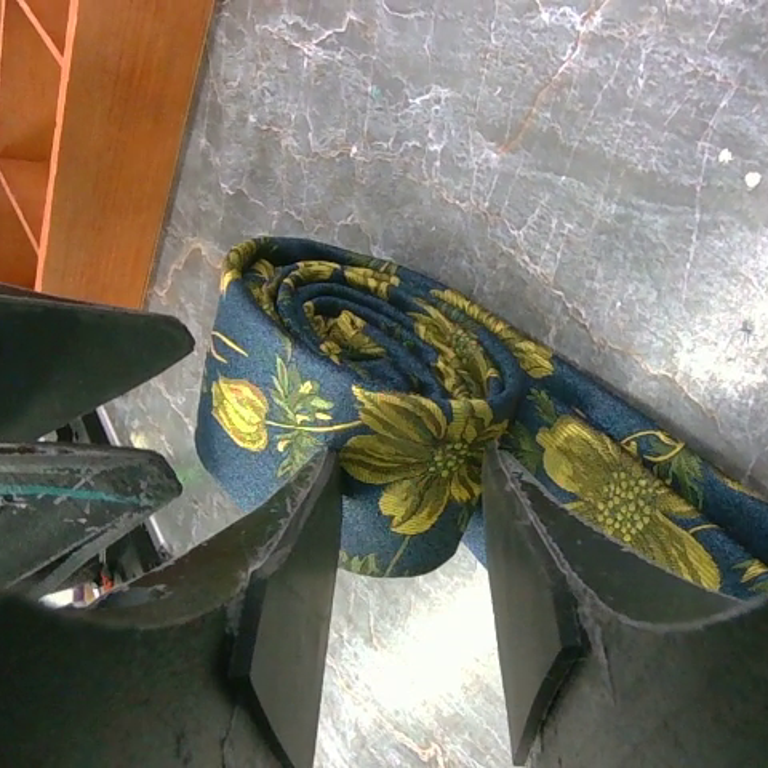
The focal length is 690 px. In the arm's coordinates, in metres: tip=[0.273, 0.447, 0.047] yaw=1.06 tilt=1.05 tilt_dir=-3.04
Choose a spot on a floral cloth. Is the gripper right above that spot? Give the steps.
Floral cloth: at (368, 367)
Spot straight below the gripper: (411, 463)
Gap right in the picture ~ -0.009 m
Gap up in the picture ~ 0.020 m
Picture right, in the arm's axes = (cos(yaw), sin(yaw)) = (cos(1.06), sin(1.06)) = (0.489, 0.872)
Picture up, in the arm's axes = (-sin(yaw), cos(yaw)) = (-0.872, 0.489)
Move = gap right * picture right + gap up * picture up = -0.009 * (0.489, 0.872) + 0.020 * (-0.872, 0.489) = (-0.022, 0.002) m
Target = tip + move = (0.273, 0.447) + (-0.022, 0.002) = (0.251, 0.449) m
Length of the move = sqrt((-0.022)**2 + 0.002**2) = 0.022 m
Lined up (within 0.02 m)? 0.022 >= 0.02, so no
